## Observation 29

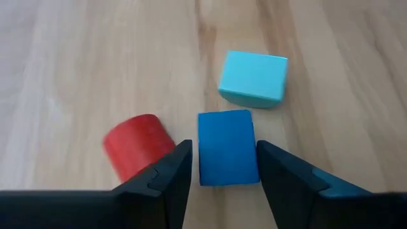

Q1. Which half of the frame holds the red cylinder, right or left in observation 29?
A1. left

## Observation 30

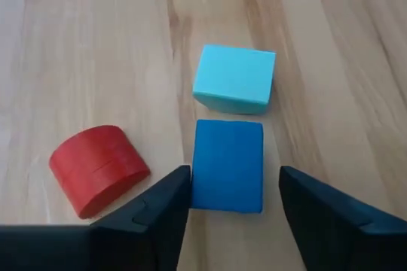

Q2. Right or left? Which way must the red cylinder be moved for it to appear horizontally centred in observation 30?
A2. right

